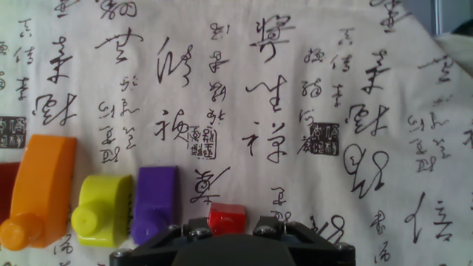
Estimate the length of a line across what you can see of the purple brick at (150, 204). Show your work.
Physical size ≈ 3.3 cm
Opposite edges: (134, 204), (174, 206)
Size in the image = sqrt((174 - 134)^2 + (206 - 204)^2) = 40 px
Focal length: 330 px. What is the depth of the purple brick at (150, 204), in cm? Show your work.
Distance = focal length * physical size / size in the image = 330 * 3.3 / 40 = 27.2 cm
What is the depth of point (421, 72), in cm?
30.4
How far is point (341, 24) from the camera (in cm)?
31.7
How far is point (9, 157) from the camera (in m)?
0.32
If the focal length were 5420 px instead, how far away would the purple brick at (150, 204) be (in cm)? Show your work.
Distance = focal length * physical size / size in the image = 5420 * 3.3 / 40 = 447.1 cm
